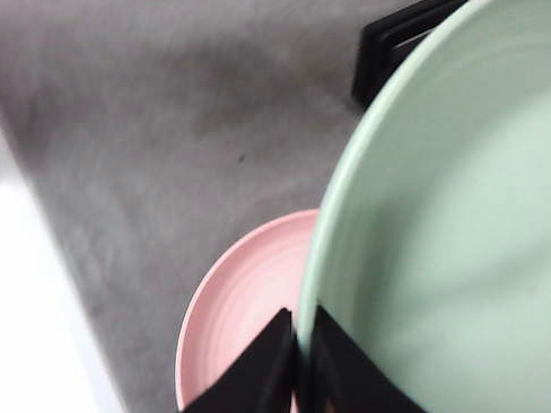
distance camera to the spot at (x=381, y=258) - 0.144 m
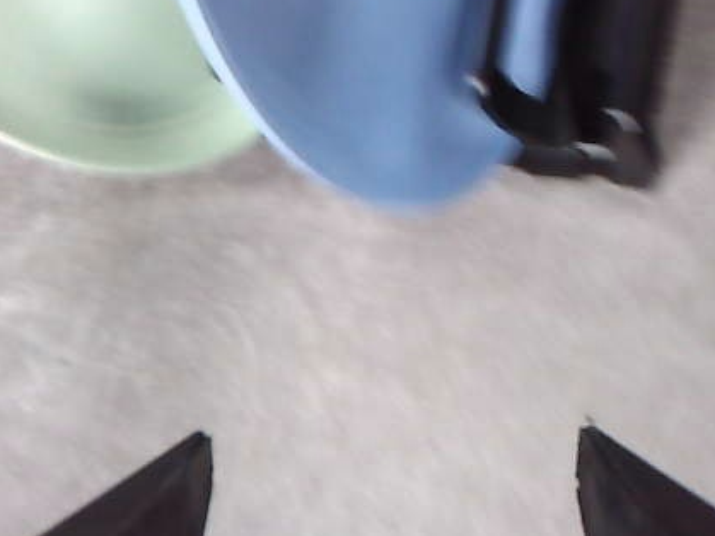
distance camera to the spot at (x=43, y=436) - 0.406 m
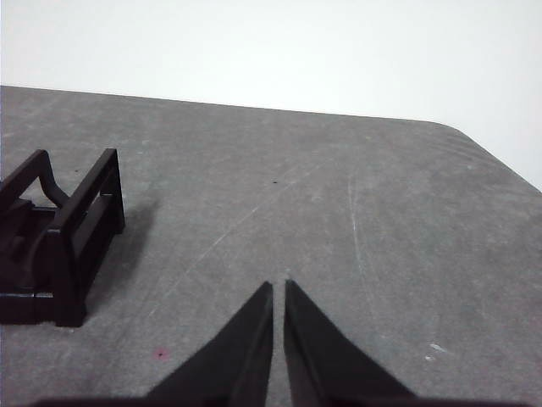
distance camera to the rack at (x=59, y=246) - 0.222 m
